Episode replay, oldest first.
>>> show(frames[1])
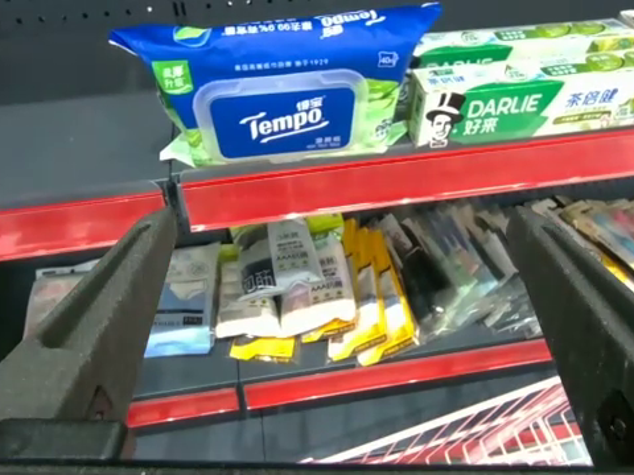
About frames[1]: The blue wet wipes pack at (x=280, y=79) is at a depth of 27 centimetres.
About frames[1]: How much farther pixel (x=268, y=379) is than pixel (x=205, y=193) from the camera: 32 centimetres.
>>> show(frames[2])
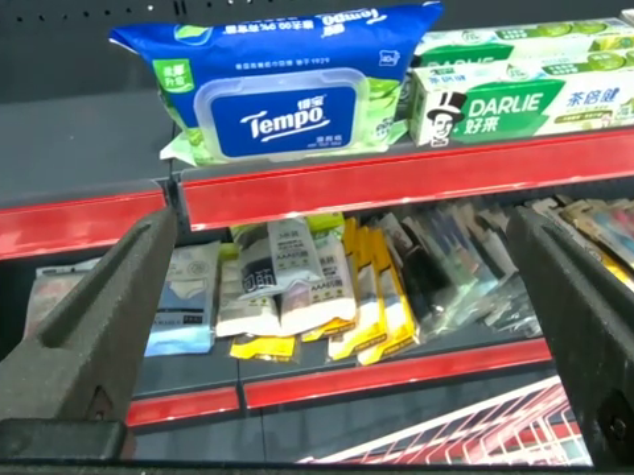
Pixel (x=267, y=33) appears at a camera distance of 26 centimetres.
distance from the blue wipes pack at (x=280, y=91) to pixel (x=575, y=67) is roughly 23 centimetres
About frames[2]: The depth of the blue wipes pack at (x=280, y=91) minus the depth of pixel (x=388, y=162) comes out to -6 centimetres.
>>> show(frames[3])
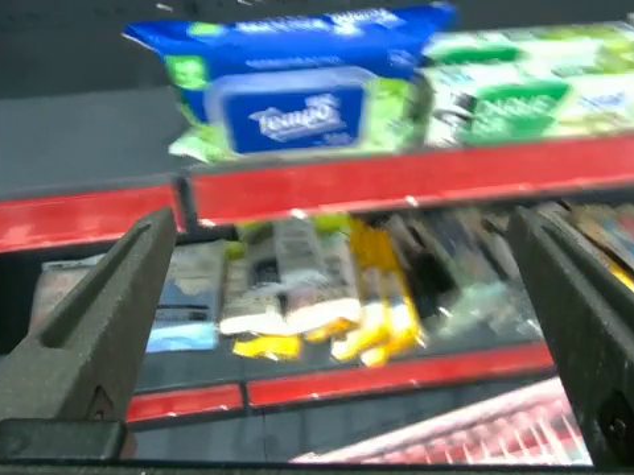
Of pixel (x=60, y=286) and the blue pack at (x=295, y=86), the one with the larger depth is pixel (x=60, y=286).
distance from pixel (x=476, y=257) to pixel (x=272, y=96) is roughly 53 centimetres
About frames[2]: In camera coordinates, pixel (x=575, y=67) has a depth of 34 centimetres.
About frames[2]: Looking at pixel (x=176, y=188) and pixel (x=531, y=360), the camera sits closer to pixel (x=176, y=188).
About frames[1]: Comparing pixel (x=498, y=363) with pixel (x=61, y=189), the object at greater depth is pixel (x=498, y=363).
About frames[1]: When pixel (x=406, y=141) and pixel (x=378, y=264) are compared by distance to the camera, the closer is pixel (x=406, y=141).
